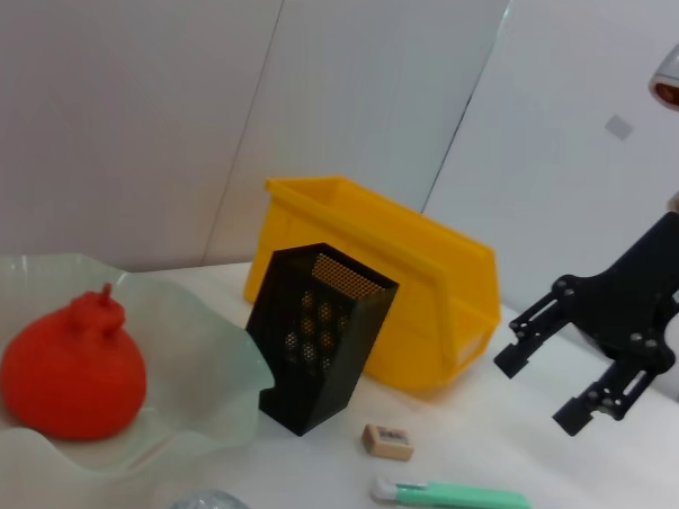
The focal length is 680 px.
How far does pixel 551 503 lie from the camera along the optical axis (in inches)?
20.18

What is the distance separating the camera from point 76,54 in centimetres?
48.4

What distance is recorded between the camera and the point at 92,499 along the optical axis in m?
0.340

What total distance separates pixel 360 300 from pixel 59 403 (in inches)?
7.43

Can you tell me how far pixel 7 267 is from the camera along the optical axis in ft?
1.439

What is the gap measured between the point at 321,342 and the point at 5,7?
11.48 inches

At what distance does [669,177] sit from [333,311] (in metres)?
0.553

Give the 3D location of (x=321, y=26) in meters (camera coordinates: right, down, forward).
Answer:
(-0.018, -0.223, 0.674)

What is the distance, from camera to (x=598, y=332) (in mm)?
461

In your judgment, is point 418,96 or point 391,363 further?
point 418,96

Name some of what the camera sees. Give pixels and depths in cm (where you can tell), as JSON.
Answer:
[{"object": "trash can", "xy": [402, 294]}, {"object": "pen holder", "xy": [318, 335], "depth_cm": 46.0}]

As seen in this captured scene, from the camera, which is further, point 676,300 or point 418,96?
point 418,96

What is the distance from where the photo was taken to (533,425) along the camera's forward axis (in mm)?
621

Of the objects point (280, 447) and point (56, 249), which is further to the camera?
point (56, 249)

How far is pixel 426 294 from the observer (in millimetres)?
551

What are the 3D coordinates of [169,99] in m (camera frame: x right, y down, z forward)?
(-0.141, -0.129, 0.572)

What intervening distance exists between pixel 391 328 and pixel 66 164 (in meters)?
0.287

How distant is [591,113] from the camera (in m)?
0.860
